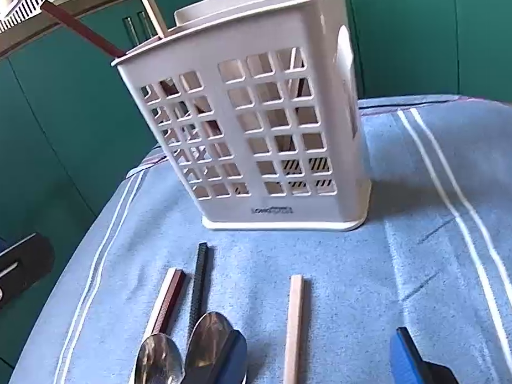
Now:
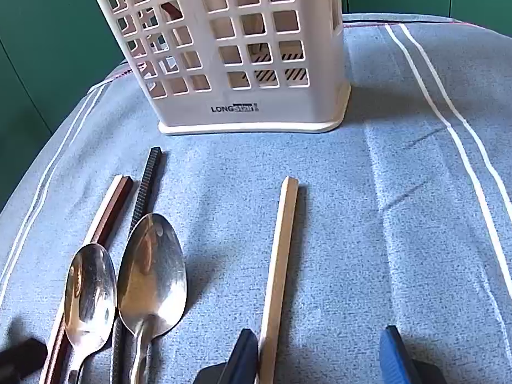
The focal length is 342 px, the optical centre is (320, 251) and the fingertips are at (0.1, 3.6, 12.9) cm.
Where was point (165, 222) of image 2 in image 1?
[223, 318]
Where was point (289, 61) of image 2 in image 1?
[317, 174]
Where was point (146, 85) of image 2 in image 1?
[191, 187]
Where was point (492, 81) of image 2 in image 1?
[494, 163]
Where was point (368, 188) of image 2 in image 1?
[390, 282]
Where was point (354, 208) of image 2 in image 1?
[379, 300]
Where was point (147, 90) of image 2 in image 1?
[191, 190]
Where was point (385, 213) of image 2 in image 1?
[404, 303]
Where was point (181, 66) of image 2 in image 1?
[222, 174]
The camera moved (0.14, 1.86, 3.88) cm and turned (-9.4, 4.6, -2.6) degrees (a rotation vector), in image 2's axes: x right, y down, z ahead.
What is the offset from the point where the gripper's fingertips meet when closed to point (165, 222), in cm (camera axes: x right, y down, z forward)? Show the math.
Same point in image 1: (223, 318)
Lens distortion: too large to triangulate
Estimated depth ≈ 14.5 cm
Right of the camera ≈ -7.1 cm
Down from the camera ≈ -1.3 cm
From the fingertips = (right, down, depth) − fingertips = (-7.1, -1.3, 14.5) − (0.1, 3.6, 12.9) = (-7.2, -4.9, 1.6) cm
Between the fingers? no
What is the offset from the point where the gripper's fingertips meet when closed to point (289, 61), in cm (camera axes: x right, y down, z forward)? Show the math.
Same point in image 1: (317, 174)
Lens distortion: too large to triangulate
Estimated depth ≈ 16.2 cm
Right of the camera ≈ -1.7 cm
Down from the camera ≈ -10.1 cm
From the fingertips = (right, down, depth) − fingertips = (-1.7, -10.1, 16.2) − (0.1, 3.6, 12.9) = (-1.8, -13.7, 3.3) cm
Between the fingers? no
